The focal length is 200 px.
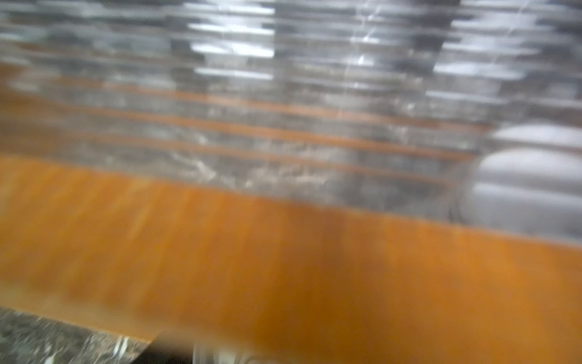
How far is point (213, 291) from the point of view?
0.552 feet

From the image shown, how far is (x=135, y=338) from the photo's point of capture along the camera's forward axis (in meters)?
0.153

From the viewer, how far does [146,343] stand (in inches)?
6.16

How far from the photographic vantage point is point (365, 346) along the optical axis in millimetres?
148

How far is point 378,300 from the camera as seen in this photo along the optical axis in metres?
0.158

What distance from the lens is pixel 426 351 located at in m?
0.144
